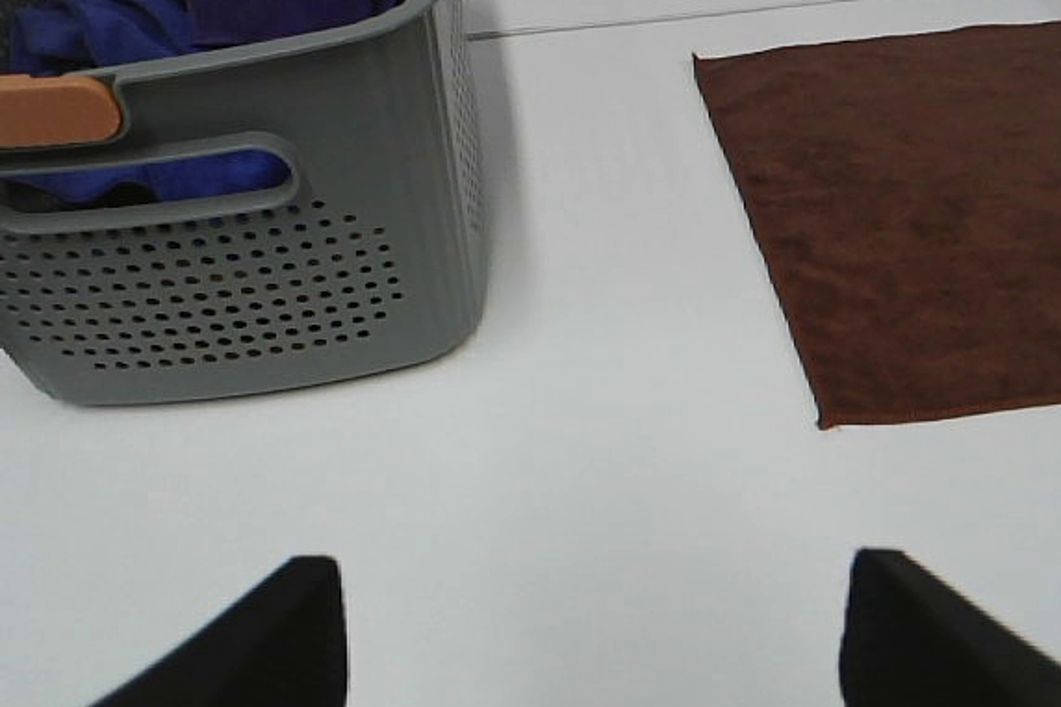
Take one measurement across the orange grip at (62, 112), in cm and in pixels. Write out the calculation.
Actual span ≈ 2.4 cm
Endpoints: (62, 77), (62, 145)
Span in the image = 145 − 77 = 68 px
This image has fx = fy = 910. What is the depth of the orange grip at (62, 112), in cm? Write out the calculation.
Depth = focal length × actual span / span in the image = 910 × 2.4 / 68 = 32.1 cm
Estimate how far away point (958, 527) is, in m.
0.41
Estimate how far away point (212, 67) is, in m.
0.31
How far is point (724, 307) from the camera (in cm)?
50.5
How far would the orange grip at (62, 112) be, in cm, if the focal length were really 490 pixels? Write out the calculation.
Depth = focal length × actual span / span in the image = 490 × 2.4 / 68 = 17.3 cm
